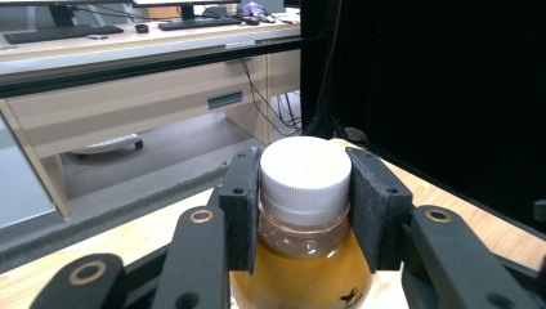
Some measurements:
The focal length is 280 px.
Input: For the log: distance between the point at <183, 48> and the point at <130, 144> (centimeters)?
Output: 89.6 cm
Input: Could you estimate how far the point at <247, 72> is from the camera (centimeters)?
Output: 158.5 cm
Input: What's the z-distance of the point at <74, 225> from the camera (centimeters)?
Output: 128.8 cm
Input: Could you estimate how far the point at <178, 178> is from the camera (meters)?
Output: 1.586 m
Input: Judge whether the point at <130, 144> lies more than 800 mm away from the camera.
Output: yes
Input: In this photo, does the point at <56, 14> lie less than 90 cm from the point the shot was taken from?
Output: no
